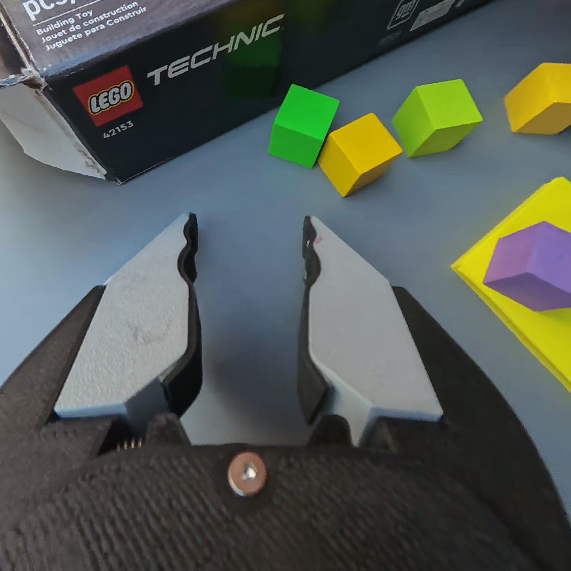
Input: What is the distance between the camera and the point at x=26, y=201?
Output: 5.6 inches
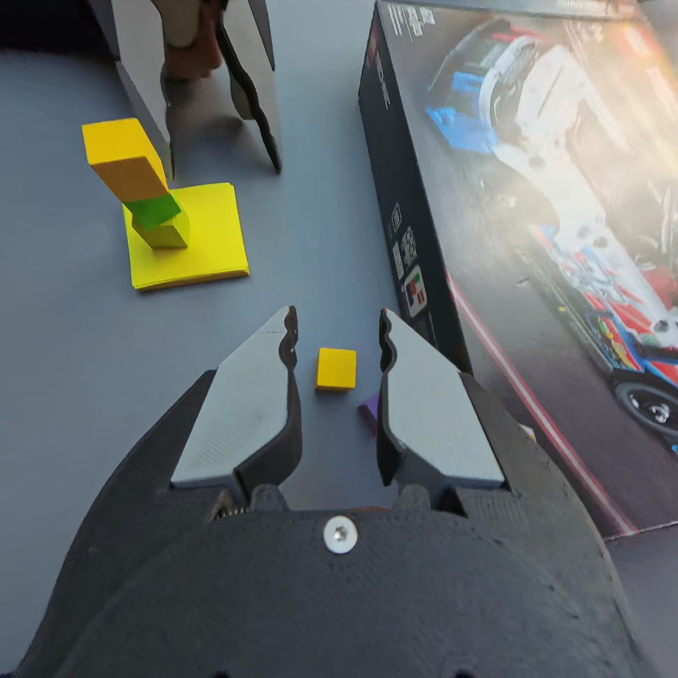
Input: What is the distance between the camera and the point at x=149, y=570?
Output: 1.8 inches
